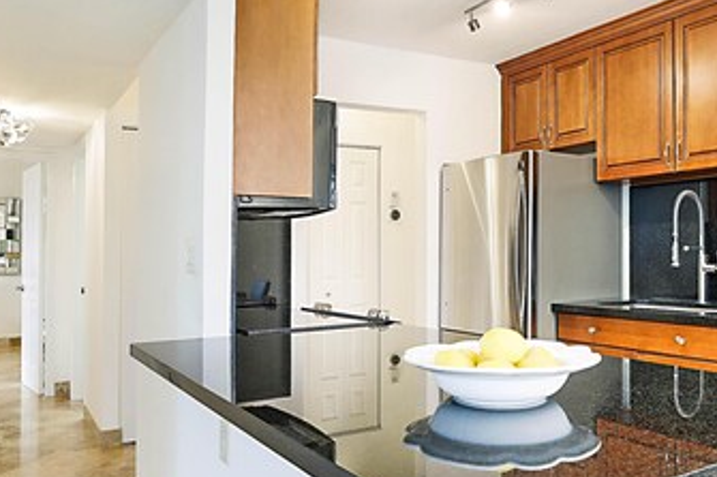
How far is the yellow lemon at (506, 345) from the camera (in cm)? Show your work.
Edges: (478, 345), (528, 345)
Actual size ~ 7.9 cm
Size in pixels = 528 - 478 = 50 px
Focal length ~ 710 px
Distance from the camera = focal length * actual size / size in pixels = 710 * 7.9 / 50 = 112.2 cm
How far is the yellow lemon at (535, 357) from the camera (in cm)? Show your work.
Edges: (518, 361), (559, 361)
Actual size ~ 6.4 cm
Size in pixels = 559 - 518 = 41 px
Distance from the camera = focal length * actual size / size in pixels = 710 * 6.4 / 41 = 110.8 cm
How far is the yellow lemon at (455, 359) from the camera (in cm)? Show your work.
Edges: (434, 357), (476, 357)
Actual size ~ 6.8 cm
Size in pixels = 476 - 434 = 42 px
Distance from the camera = focal length * actual size / size in pixels = 710 * 6.8 / 42 = 115.0 cm
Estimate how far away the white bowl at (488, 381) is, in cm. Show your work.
Edges: (400, 360), (601, 360)
Actual size ~ 30.9 cm
Size in pixels = 601 - 400 = 201 px
Distance from the camera = focal length * actual size / size in pixels = 710 * 30.9 / 201 = 109.1 cm
